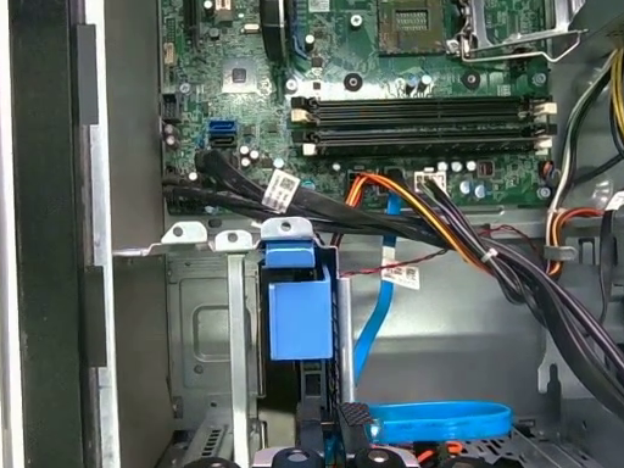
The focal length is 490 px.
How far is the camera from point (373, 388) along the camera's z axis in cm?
32.1

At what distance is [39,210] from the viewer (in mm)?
143

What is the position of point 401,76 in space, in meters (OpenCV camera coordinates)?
(0.057, -0.100, 0.309)

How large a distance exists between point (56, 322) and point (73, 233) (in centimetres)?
2.7

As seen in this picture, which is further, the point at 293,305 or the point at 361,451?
the point at 293,305

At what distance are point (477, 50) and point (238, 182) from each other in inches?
6.97

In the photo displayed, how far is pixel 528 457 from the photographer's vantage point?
0.283 m

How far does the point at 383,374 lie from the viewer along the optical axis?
0.322 meters

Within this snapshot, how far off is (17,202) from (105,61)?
0.052 metres

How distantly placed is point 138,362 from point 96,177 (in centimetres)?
12.0

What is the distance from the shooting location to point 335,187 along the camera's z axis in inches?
11.94

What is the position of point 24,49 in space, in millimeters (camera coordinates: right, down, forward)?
(-87, -56, 144)

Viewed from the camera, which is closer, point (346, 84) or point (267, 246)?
point (267, 246)

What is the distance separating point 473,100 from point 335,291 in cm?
18.9

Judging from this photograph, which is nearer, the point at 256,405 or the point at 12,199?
the point at 12,199

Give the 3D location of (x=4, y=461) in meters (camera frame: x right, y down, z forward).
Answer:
(-0.206, 0.152, 0.313)

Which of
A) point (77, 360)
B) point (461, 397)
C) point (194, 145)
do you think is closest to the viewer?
point (77, 360)

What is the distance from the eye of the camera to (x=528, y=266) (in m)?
0.247

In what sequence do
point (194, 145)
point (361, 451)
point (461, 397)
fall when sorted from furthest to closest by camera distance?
point (461, 397), point (194, 145), point (361, 451)

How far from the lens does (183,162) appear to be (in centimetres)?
29.8

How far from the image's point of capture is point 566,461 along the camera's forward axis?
280 millimetres

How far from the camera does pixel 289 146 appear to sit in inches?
11.96

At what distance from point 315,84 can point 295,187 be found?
10.4 cm
